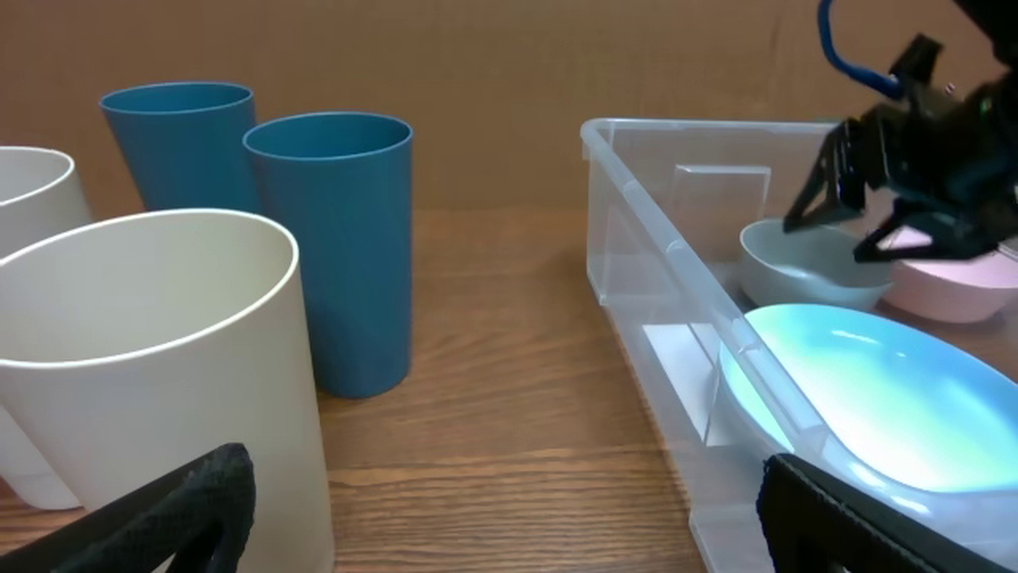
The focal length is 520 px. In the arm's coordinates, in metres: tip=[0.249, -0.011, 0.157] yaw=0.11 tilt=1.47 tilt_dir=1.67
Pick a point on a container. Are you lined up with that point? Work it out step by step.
Container: pixel (638, 207)
Spot straight below the gripper: below the picture
Offset right in the picture ≈ 0.074 m
Offset up in the picture ≈ 0.209 m
Picture right, in the arm's axes = (cos(yaw), sin(yaw)) = (cos(0.11), sin(0.11)) = (0.994, 0.110)
Picture up, in the arm's axes = (-sin(yaw), cos(yaw)) = (-0.110, 0.994)
Move = offset right * picture right + offset up * picture up = 0.074 * (0.994, 0.110) + 0.209 * (-0.110, 0.994) = (0.051, 0.216) m
New position = tip + move = (0.249, -0.011) + (0.051, 0.216) = (0.300, 0.205) m
Length of the move = sqrt(0.051^2 + 0.216^2) = 0.222 m
Lined up (within 0.02 m)? 0.222 >= 0.02, so no
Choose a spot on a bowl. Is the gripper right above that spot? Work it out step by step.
Bowl: pixel (812, 261)
Spot straight below the gripper: below the picture
Offset right in the picture ≈ 0.261 m
Offset up in the picture ≈ 0.317 m
Picture right, in the arm's axes = (cos(yaw), sin(yaw)) = (cos(0.11), sin(0.11)) = (0.994, 0.110)
Picture up, in the arm's axes = (-sin(yaw), cos(yaw)) = (-0.110, 0.994)
Move = offset right * picture right + offset up * picture up = 0.261 * (0.994, 0.110) + 0.317 * (-0.110, 0.994) = (0.225, 0.344) m
New position = tip + move = (0.249, -0.011) + (0.225, 0.344) = (0.474, 0.333) m
Length of the move = sqrt(0.225^2 + 0.344^2) = 0.411 m
Lined up (within 0.02 m)? 0.411 >= 0.02, so no
